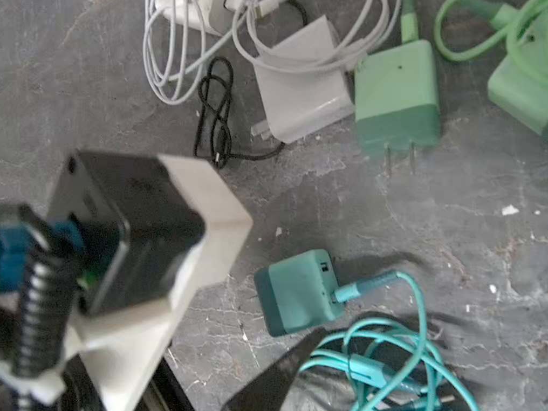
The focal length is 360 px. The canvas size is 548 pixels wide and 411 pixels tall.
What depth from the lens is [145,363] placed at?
12.7cm

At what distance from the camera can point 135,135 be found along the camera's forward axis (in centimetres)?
33.6

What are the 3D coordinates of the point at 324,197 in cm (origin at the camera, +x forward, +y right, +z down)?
(23.3, 3.3, -0.4)

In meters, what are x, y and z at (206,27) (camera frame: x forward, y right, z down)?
(0.270, -0.047, -0.117)

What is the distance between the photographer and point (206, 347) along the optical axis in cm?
28.0

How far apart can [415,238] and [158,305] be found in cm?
14.8

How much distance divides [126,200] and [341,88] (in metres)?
0.14

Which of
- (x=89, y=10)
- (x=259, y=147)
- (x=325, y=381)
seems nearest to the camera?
(x=325, y=381)

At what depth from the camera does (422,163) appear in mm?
202

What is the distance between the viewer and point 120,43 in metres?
0.35

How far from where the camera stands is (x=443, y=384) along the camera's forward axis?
188 millimetres

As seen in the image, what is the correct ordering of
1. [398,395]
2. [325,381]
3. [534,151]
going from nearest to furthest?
1. [534,151]
2. [398,395]
3. [325,381]

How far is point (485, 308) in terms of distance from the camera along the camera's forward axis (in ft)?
0.59

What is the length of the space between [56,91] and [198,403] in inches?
13.10

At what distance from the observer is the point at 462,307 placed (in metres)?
0.19

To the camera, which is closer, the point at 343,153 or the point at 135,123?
the point at 343,153

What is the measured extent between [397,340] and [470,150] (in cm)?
10.6

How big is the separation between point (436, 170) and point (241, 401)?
149 mm

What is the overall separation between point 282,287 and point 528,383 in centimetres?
13.6

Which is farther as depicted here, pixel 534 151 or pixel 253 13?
pixel 253 13

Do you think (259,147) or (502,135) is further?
(259,147)

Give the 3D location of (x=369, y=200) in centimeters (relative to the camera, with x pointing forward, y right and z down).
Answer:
(21.7, 5.8, -0.2)

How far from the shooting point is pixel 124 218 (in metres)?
0.09
